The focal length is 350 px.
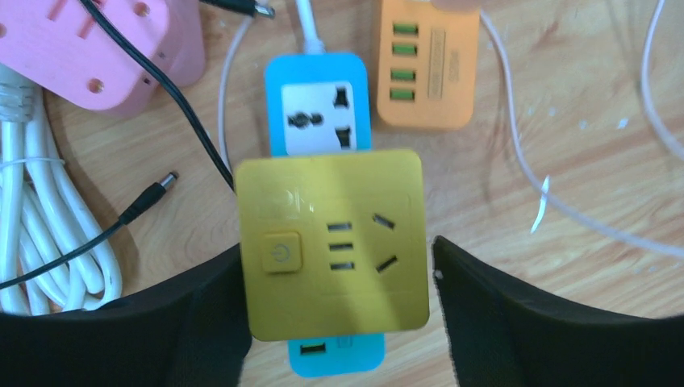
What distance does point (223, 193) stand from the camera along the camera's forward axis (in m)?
0.194

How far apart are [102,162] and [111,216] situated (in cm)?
3.0

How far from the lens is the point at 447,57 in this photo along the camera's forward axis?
16.8 cm

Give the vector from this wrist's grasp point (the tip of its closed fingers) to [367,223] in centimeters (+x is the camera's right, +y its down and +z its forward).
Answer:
(0.7, -1.0, -3.9)

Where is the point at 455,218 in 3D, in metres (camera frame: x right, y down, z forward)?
(0.063, 0.013, 0.206)

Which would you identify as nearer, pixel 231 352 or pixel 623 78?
pixel 231 352

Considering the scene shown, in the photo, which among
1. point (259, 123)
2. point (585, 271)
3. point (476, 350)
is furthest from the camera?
point (585, 271)

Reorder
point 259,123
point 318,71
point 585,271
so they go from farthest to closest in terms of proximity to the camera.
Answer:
point 585,271 > point 259,123 > point 318,71

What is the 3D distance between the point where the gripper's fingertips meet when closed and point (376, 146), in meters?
0.072

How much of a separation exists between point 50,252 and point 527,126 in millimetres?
269

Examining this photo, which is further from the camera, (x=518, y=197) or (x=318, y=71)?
(x=518, y=197)

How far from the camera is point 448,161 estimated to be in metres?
0.204

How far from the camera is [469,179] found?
20.6 cm

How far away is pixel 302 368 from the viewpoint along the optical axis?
17.1 centimetres

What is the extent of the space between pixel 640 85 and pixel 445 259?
0.626 ft

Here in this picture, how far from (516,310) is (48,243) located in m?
0.213

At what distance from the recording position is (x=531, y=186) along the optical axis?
209mm

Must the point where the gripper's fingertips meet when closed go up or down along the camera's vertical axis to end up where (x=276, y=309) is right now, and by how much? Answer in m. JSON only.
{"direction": "down", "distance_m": 0.017}

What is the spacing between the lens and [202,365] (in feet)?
0.292

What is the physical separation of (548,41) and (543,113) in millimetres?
43

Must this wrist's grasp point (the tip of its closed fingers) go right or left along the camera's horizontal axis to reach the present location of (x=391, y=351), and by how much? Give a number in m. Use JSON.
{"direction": "right", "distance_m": 0.027}

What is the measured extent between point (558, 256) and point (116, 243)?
259mm

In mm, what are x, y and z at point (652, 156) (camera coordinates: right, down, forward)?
(190, -25, 215)

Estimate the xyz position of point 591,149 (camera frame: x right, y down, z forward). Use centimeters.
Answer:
(14.9, -2.9, 21.1)

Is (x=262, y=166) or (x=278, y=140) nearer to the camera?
(x=262, y=166)

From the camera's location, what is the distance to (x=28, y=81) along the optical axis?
6.32 inches

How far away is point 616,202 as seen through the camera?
215 mm
